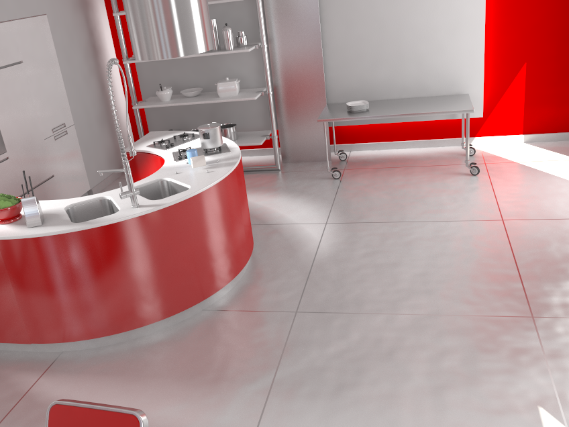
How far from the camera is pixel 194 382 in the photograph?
348cm

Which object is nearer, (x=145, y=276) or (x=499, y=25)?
(x=145, y=276)

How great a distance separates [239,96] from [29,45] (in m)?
2.21

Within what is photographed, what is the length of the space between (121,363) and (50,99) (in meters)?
3.53

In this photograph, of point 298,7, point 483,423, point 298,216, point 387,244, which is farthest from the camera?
point 298,7

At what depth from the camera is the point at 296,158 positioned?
720cm

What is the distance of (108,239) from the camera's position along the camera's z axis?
366cm

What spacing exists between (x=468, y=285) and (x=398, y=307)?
0.56 metres

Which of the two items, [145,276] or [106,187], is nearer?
[145,276]

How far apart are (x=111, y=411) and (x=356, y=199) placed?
4182 millimetres

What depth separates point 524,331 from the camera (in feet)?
11.9

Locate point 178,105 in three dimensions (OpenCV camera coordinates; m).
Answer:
(-1.30, -1.33, 7.31)

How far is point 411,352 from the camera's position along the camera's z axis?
354 centimetres

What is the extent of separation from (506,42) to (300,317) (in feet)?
14.1

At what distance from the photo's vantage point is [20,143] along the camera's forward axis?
18.6 feet

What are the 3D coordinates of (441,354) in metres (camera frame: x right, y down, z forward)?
(0.91, 0.82, 3.49)

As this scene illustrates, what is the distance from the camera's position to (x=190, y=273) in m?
4.05

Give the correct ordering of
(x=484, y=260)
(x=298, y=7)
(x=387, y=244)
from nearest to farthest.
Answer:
(x=484, y=260), (x=387, y=244), (x=298, y=7)

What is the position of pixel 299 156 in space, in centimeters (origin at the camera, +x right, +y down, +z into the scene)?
(18, -68, 718)

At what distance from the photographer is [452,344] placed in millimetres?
3570

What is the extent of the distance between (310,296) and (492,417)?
5.22 ft

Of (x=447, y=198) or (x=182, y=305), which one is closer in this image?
(x=182, y=305)

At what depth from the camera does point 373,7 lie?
21.1 ft
